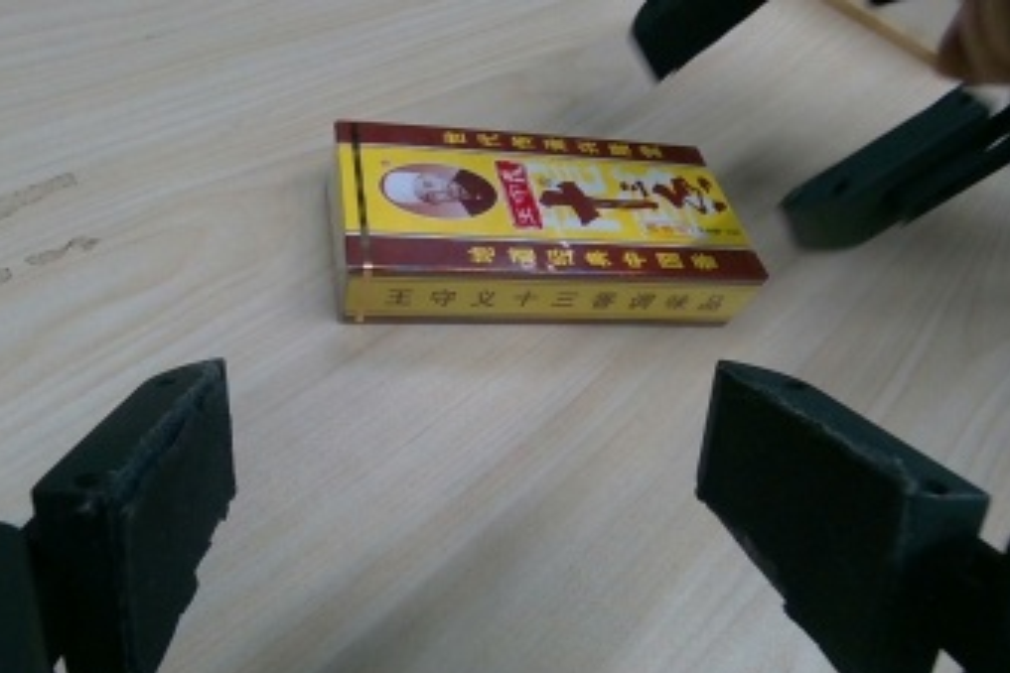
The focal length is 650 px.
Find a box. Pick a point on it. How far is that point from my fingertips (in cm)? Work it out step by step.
Where the fingertips would meet: at (466, 400), depth ≈ 11.4 cm
Box: at (502, 227), depth ≈ 17.7 cm
Forward = object depth - fingertip depth = 17.7 - 11.4 = 6.3 cm
Right of the fingertips ≈ 1.5 cm
Down from the fingertips ≈ -4.3 cm
Distance = √(forward² + right² + down²) = √(6.3² + 1.5² + (-4.3)²) = 7.8 cm
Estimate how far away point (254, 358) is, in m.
0.171
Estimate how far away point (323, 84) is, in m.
0.241
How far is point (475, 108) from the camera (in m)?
0.248
